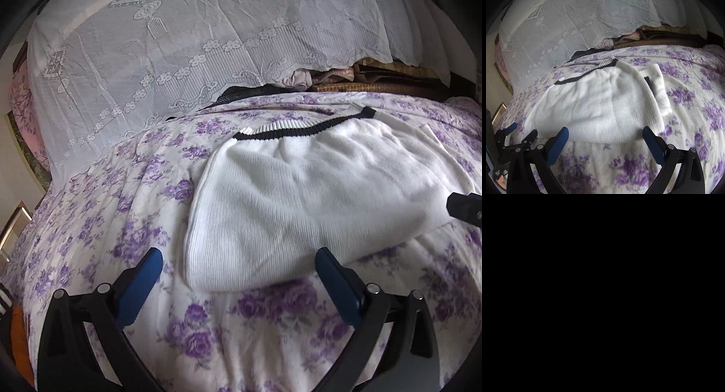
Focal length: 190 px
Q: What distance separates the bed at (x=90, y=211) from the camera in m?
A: 0.267
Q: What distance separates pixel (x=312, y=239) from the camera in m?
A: 0.126
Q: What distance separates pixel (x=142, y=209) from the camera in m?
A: 0.207
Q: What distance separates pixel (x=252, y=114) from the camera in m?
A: 0.366
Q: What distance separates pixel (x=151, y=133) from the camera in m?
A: 0.436
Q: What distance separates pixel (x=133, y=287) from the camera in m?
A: 0.070
